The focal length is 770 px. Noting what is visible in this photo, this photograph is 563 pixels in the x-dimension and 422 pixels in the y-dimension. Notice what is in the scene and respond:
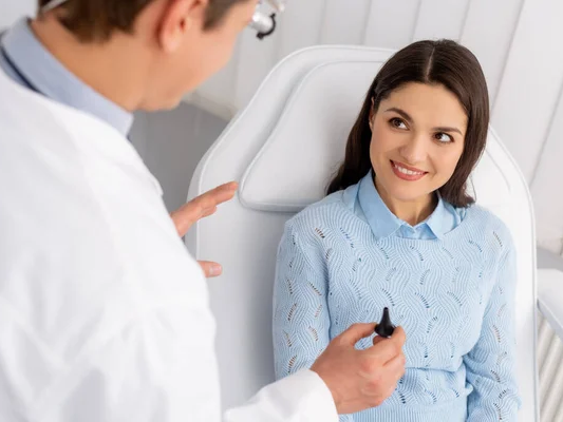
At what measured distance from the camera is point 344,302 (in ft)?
4.13

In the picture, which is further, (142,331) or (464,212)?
(464,212)

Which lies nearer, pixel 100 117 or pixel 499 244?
pixel 100 117

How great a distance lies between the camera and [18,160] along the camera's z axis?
627 mm

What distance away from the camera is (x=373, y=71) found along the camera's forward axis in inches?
59.4

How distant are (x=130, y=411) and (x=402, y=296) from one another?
70cm

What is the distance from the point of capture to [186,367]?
0.68 m

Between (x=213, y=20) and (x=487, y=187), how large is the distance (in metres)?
0.98

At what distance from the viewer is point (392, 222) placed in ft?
4.25

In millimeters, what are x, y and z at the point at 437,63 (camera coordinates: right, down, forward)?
(255, -240, 1252)

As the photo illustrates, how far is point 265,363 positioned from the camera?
4.39ft

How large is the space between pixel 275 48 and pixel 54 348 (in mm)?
1363

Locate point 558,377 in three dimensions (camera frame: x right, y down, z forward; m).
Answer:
(0.65, 0.39, 1.79)

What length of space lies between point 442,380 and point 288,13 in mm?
954

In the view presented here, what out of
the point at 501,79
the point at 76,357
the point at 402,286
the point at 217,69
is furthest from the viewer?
the point at 501,79

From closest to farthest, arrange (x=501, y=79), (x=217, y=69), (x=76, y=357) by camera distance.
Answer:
(x=76, y=357), (x=217, y=69), (x=501, y=79)

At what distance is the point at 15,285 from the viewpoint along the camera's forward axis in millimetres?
619

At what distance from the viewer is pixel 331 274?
49.7 inches

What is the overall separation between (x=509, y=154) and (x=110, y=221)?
1.09 metres

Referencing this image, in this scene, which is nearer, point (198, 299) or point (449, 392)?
point (198, 299)

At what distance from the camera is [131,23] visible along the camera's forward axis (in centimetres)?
65

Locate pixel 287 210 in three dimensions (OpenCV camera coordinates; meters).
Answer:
(0.01, 0.00, 1.41)

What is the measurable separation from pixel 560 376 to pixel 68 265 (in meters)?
1.46
